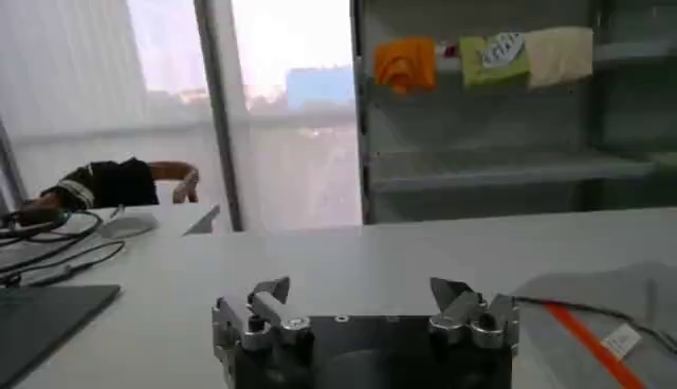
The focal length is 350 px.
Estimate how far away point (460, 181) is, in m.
1.119
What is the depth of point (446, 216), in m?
1.534
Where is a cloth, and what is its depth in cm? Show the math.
Pixel: (405, 57)
Endpoints: (374, 67), (433, 64)
Apparent span = √((433 - 374)² + (67 - 64)²) = 59 px
Real span ≈ 17.5 cm
Distance = focal length × real span / apparent span = 350 × 17.5 / 59 = 103.8 cm
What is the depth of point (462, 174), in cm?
113.6
